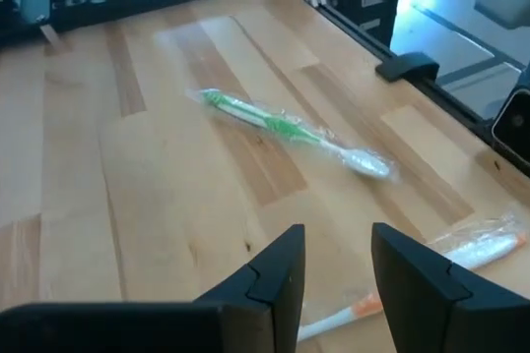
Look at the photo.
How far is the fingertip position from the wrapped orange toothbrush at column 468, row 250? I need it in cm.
around 12.3cm

